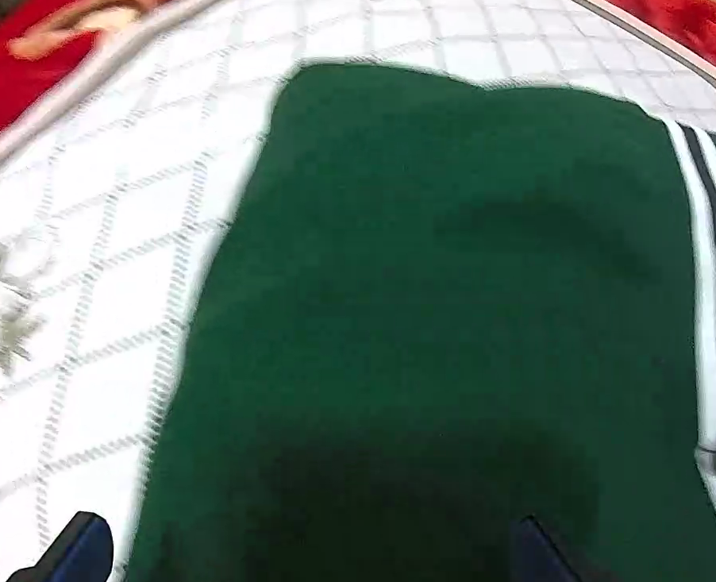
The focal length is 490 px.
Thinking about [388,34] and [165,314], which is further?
[388,34]

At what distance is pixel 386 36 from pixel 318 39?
0.061 meters

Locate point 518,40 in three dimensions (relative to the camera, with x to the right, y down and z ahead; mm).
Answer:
(161, -251, 413)

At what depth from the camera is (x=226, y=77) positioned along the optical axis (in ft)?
1.186

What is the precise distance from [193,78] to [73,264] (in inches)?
7.65

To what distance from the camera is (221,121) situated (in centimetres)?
33.3

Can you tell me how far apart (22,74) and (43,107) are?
0.075 meters

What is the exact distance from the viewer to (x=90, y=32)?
37.8 cm

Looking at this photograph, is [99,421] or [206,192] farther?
[206,192]

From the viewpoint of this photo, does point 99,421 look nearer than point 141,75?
Yes

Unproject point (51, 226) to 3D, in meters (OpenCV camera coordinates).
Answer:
(-0.200, -0.050, 0.273)

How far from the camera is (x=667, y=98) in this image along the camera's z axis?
40.5cm

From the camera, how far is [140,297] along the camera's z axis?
0.853ft

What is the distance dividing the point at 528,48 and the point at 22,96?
1.532ft

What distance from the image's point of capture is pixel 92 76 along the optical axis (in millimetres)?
349

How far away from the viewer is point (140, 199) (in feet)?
0.957

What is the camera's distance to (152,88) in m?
0.354

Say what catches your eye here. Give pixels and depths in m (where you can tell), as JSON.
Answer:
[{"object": "folded green jacket", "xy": [434, 343]}, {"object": "bed", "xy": [53, 248], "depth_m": 0.264}]
